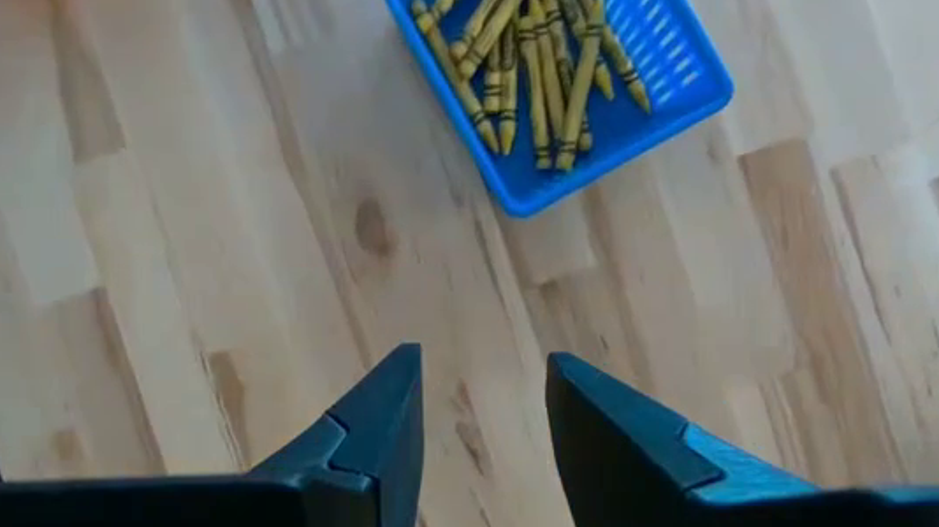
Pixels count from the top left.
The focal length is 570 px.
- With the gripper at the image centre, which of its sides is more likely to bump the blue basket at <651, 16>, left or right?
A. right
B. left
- A
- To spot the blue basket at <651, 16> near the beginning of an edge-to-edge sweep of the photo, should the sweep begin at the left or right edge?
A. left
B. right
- B
